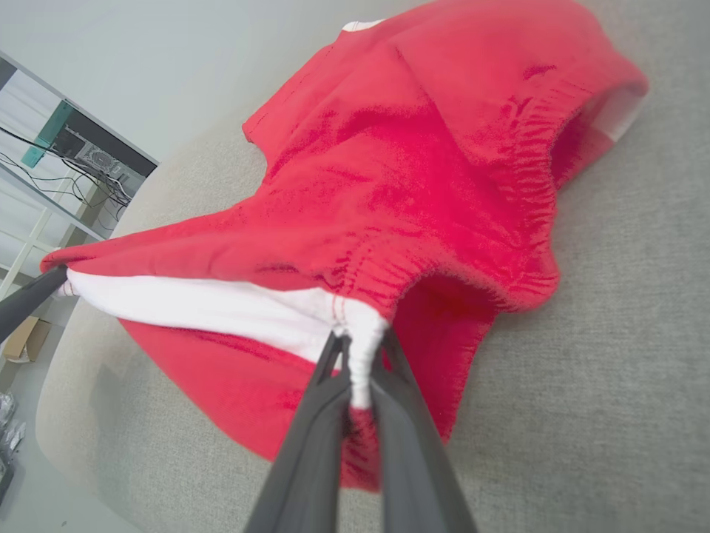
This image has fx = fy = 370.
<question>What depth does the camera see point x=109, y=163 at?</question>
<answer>approx. 42.5 inches</answer>
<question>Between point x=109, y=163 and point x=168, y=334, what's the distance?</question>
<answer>approx. 45.6 inches</answer>
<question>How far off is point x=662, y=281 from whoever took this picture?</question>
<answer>approx. 4.2 inches</answer>
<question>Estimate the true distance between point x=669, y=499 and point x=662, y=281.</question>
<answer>approx. 2.3 inches</answer>
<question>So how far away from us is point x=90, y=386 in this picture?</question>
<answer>approx. 13.2 inches</answer>
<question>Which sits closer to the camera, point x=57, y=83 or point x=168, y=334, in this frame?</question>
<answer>point x=168, y=334</answer>
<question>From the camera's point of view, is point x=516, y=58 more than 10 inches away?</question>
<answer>no</answer>
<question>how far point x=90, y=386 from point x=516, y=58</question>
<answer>approx. 16.4 inches</answer>
